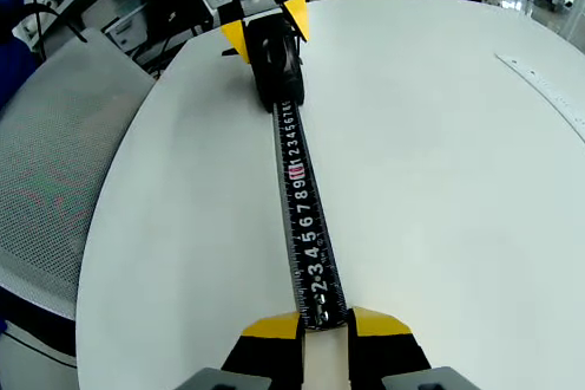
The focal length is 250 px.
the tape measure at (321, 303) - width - 2.3 cm
